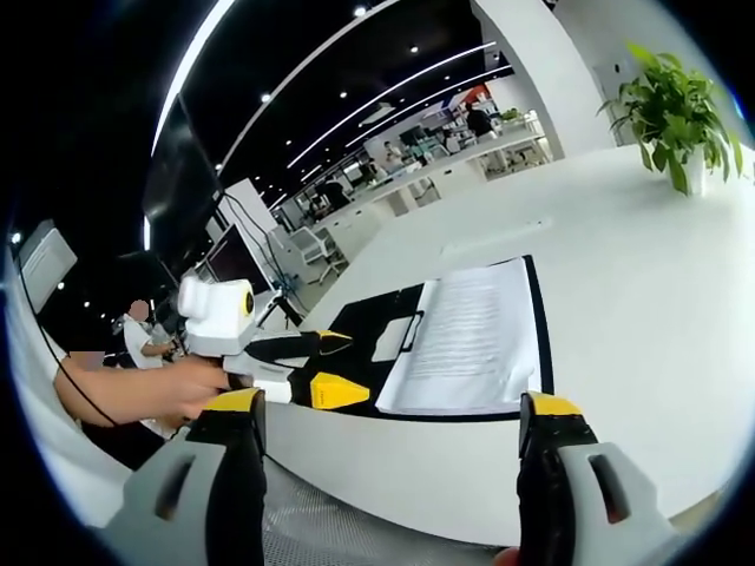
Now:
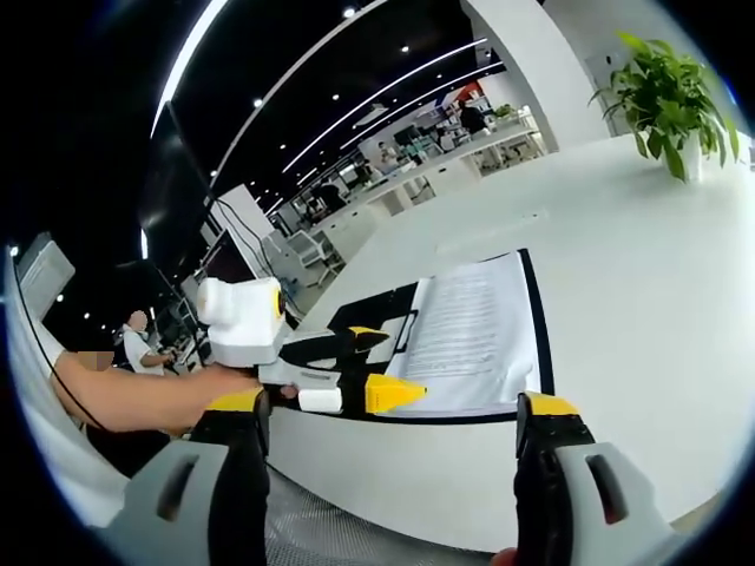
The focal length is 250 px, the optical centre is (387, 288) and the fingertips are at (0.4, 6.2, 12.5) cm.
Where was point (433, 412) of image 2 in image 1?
[438, 410]
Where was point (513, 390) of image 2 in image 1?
[516, 390]
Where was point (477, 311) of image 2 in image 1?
[481, 314]
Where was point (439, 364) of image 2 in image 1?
[444, 364]
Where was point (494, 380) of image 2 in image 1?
[498, 380]
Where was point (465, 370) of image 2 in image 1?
[470, 371]
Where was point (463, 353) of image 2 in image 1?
[467, 354]
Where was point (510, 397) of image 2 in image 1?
[513, 397]
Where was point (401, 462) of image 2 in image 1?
[405, 459]
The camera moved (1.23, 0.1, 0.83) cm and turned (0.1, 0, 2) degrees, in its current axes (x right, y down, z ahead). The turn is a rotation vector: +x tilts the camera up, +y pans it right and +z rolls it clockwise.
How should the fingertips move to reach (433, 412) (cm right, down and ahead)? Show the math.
In image 1: (438, 410)
Lens distortion: small
Corrected for the turn = (438, 410) rotated by (-0.1, 0, -2) degrees = (442, 409)
Disparity in x = 442 − 433 = 9 px, too small to triangulate
Depth by eye ≈ 25.7 cm
Right of the camera ≈ 5.2 cm
Down from the camera ≈ 14.2 cm
Offset = (right, down, depth) − fingertips = (5.2, 14.2, 25.7) − (0.4, 6.2, 12.5) = (4.8, 8.0, 13.2) cm
Between the fingers? no
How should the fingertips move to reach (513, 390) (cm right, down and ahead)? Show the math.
In image 1: (516, 390)
Lens distortion: too large to triangulate
Depth by eye ≈ 21.7 cm
Right of the camera ≈ 12.9 cm
Down from the camera ≈ 10.5 cm
Offset = (right, down, depth) − fingertips = (12.9, 10.5, 21.7) − (0.4, 6.2, 12.5) = (12.5, 4.3, 9.2) cm
Between the fingers? no
